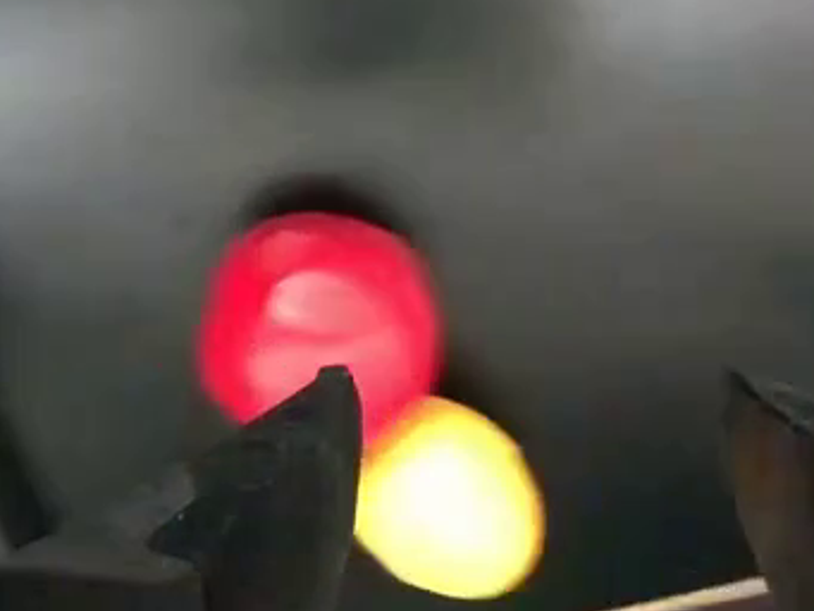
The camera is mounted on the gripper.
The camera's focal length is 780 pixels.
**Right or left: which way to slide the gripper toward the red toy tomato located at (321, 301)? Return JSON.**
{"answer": "left"}

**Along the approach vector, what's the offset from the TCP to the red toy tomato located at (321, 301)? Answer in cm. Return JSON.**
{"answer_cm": 9.0}

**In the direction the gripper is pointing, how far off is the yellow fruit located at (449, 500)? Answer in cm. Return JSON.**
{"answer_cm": 10.5}

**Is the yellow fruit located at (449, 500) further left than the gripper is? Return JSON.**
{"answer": true}

